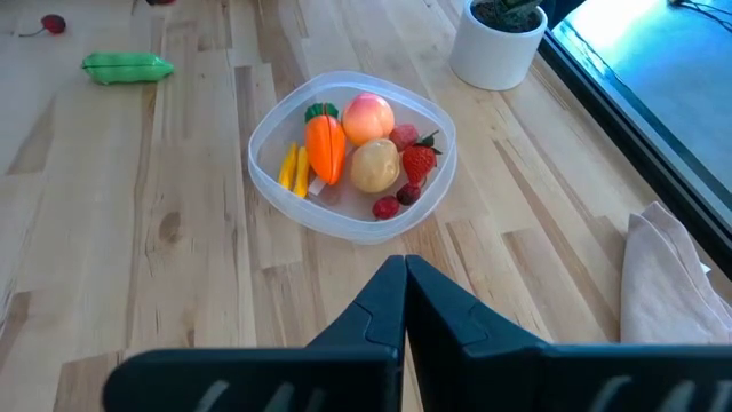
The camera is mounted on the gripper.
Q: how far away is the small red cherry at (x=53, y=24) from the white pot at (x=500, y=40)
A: 56.4 cm.
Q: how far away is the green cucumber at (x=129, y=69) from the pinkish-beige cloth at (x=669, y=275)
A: 58.6 cm.
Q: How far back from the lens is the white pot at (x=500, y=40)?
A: 44.0 cm.
